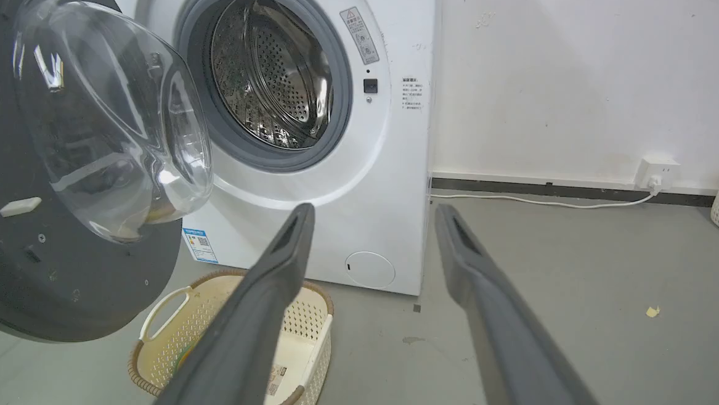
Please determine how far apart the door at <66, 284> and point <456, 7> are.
97.1 cm
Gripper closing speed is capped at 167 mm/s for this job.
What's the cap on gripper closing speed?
It's capped at 167 mm/s.
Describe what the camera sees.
A white front-loading washing machine with its round door open stands on a grey floor, with a cream basket in front of it, a wall outlet to the right and two dark gripper fingers in the foreground.
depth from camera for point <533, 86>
85.7 cm
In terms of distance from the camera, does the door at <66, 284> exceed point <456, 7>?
No
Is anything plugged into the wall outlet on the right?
Yes, a white plug with a cable is in it.
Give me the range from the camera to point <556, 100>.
85.8 cm
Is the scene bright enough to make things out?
Yes, the lighting is bright and even enough to see the scene clearly.
